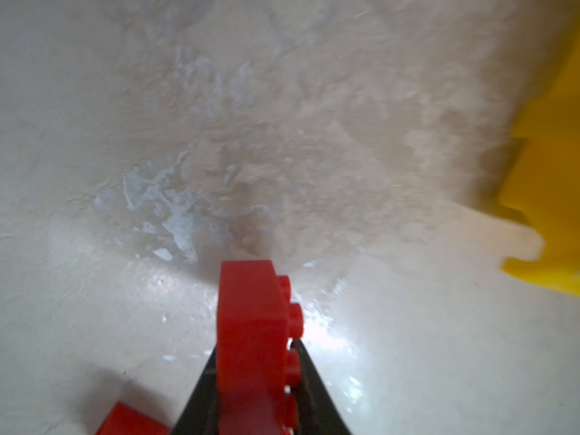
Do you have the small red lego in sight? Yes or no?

yes

